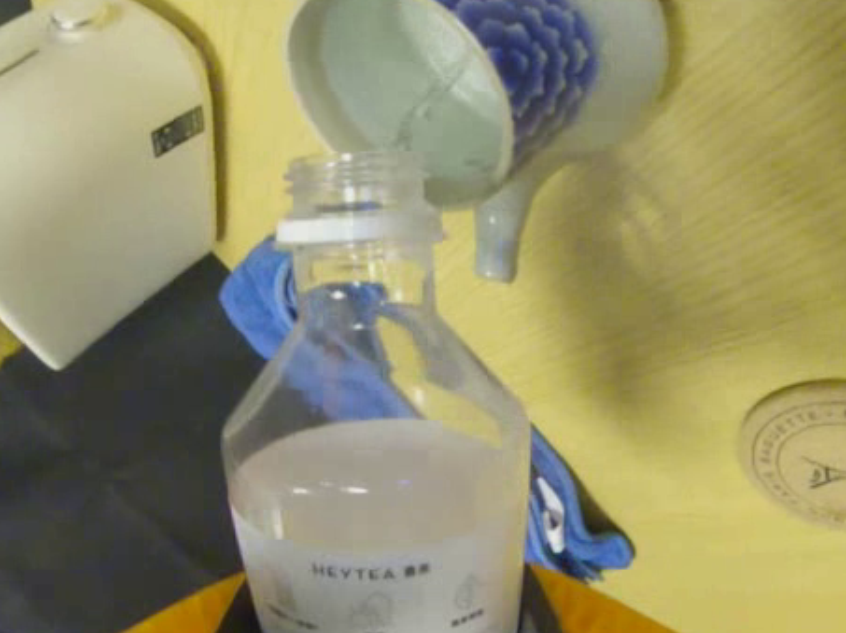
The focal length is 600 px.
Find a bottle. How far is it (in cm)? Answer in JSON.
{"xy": [378, 434], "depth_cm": 9.6}
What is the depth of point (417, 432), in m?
0.097
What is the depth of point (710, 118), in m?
0.146
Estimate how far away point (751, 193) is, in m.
0.153
